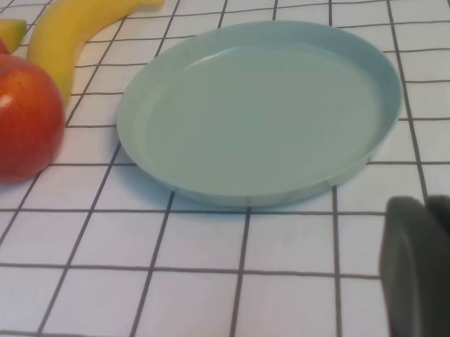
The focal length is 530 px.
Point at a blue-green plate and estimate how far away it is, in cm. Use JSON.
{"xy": [262, 111], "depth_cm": 37.0}
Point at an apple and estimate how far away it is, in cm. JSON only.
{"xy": [3, 114], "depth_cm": 30.6}
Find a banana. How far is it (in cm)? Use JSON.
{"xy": [78, 18], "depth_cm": 45.0}
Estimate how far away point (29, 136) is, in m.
0.319
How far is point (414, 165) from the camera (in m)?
0.315
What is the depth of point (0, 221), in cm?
32.7
